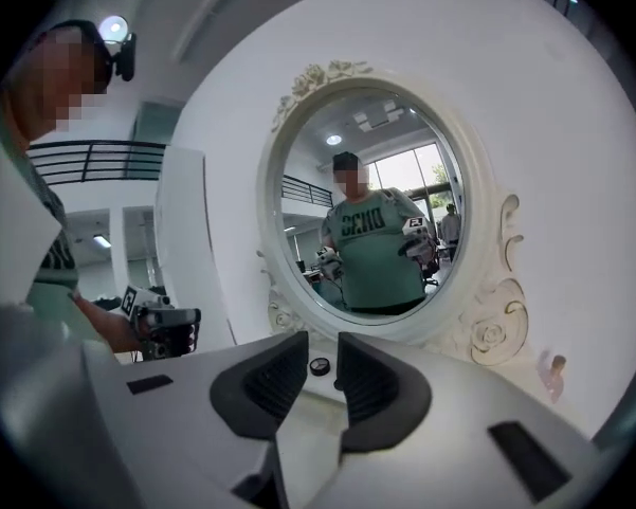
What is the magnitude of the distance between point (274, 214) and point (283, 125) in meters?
0.256

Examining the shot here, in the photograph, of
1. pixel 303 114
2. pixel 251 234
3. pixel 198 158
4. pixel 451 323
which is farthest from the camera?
pixel 198 158

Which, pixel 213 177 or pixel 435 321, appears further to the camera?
pixel 213 177

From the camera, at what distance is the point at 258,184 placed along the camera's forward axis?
0.444 metres

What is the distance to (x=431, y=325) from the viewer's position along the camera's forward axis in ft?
0.779

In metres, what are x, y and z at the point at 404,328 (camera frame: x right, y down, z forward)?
(0.168, 0.144, 0.270)

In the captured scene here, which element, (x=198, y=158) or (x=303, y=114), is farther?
(x=198, y=158)

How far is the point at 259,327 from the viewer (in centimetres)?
63.3

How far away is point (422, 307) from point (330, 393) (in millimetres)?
255

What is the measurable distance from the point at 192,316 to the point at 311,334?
0.307 m

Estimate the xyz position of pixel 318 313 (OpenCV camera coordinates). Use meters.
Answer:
(0.000, 0.151, 0.392)

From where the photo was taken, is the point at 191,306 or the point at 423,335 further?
the point at 191,306

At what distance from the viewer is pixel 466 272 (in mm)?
199

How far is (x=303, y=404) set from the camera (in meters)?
0.324

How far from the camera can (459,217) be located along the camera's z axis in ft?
0.700

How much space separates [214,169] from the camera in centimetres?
72.6

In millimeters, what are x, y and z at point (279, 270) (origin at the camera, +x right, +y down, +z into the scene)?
(-107, 44, 439)

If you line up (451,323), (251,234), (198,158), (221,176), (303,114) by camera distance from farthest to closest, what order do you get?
(198,158) > (221,176) > (251,234) > (303,114) > (451,323)

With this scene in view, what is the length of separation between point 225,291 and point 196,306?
0.180 metres

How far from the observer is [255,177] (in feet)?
1.679

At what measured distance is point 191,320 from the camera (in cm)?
21.8

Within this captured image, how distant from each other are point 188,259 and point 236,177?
508 mm

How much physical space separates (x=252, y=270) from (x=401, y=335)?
540 mm
